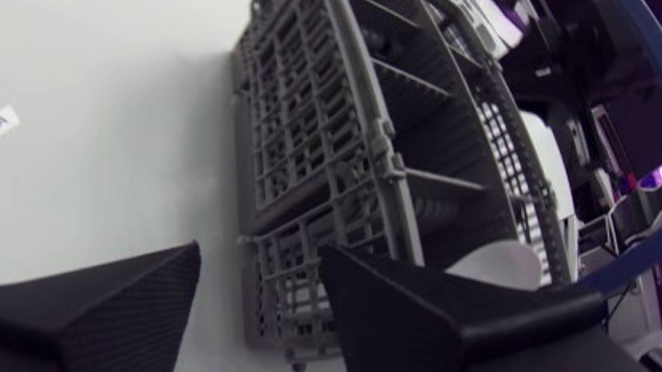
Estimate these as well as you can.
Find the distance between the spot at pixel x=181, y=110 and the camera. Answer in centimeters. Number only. 20.5
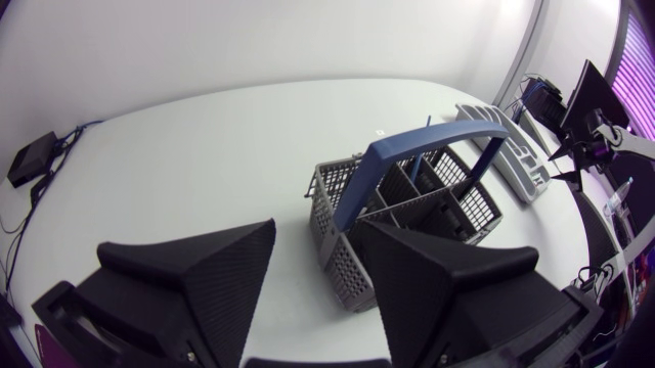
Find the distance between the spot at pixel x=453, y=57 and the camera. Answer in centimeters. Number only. 80.7
